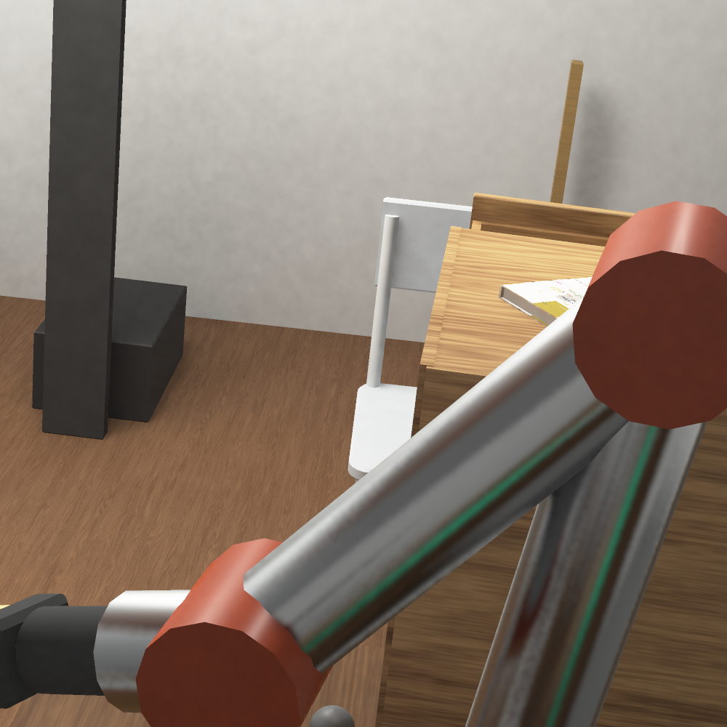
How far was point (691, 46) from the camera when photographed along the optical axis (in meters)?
4.339

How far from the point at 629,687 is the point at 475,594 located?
4.63 inches

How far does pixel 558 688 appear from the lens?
0.740 metres

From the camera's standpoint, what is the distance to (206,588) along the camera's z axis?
0.735 m

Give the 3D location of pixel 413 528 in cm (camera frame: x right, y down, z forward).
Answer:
(2.2, 7.4, 69.5)

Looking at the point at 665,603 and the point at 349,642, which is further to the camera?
the point at 665,603

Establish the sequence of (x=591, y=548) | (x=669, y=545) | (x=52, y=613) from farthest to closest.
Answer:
(x=669, y=545) > (x=52, y=613) > (x=591, y=548)

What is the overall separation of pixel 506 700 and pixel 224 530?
9.002ft

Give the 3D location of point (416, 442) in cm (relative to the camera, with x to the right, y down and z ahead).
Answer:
(2.5, 3.6, 70.9)

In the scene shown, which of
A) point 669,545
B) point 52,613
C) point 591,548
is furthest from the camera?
point 669,545

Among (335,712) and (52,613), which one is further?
(335,712)

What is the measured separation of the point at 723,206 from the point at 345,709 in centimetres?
333.9

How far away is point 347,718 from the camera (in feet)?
4.678

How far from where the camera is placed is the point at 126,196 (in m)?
4.573

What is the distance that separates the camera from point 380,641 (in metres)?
3.098

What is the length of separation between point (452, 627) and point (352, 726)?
472 millimetres

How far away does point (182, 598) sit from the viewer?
75.2 cm

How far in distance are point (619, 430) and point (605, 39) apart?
12.521ft

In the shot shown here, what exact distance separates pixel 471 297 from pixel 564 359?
383 millimetres

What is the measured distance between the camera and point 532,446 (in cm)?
68.3

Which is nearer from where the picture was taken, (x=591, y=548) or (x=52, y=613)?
(x=591, y=548)

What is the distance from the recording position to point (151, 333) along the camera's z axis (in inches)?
155.63

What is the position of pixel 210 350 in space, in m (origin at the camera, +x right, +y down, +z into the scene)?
(-0.443, -0.039, 4.465)
